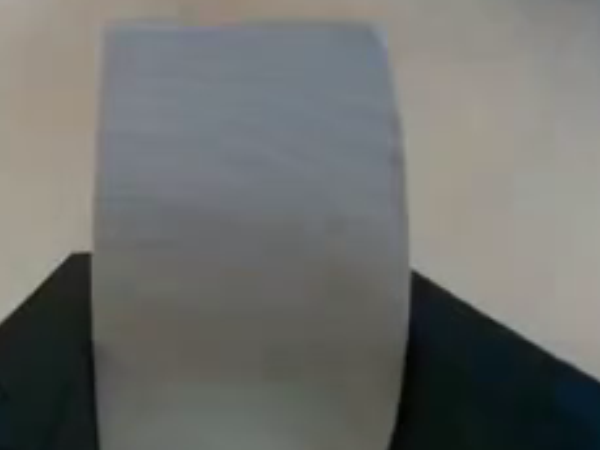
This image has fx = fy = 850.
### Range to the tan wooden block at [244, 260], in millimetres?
79 mm or so.

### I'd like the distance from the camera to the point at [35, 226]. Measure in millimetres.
Somewhere near 193 mm.

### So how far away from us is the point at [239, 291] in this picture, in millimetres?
Close to 79 mm.

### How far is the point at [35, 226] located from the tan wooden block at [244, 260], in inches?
Estimated: 5.0 in.

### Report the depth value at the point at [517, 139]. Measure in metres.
Estimated at 0.214 m.

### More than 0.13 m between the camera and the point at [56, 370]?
No

